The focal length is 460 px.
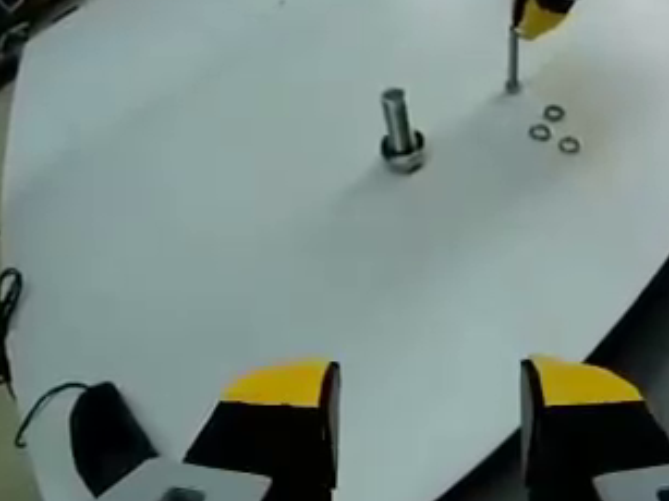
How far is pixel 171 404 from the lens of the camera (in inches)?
11.90

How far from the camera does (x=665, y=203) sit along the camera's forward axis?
28.0 centimetres

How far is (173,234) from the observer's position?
15.35 inches

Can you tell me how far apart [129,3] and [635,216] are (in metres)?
0.975

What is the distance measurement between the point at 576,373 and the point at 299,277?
0.252m

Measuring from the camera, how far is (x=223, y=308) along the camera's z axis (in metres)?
0.335

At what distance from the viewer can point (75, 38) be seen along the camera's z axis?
30.52 inches

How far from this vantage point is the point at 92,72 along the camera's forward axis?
0.639 meters

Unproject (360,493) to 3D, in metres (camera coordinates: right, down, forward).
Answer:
(0.008, 0.142, 0.243)

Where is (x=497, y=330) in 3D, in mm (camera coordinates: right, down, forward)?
(99, 52, 274)

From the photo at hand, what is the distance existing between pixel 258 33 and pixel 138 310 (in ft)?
1.293

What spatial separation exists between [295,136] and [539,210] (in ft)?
0.754

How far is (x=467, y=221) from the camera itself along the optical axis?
0.323 metres

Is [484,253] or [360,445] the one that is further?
[484,253]

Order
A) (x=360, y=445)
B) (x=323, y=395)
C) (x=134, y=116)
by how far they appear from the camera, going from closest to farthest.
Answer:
(x=323, y=395) < (x=360, y=445) < (x=134, y=116)

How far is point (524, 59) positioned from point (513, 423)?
0.350 metres

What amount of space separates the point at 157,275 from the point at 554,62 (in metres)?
0.423

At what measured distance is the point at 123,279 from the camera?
1.230 feet

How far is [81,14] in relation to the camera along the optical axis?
87.4 centimetres

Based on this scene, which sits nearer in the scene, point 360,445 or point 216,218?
point 360,445

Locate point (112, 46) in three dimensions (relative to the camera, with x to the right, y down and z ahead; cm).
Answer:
(-40.2, -32.3, 67.9)

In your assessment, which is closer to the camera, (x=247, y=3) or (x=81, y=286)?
(x=81, y=286)

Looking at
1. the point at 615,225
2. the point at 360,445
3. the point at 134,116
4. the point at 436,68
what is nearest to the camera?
the point at 360,445
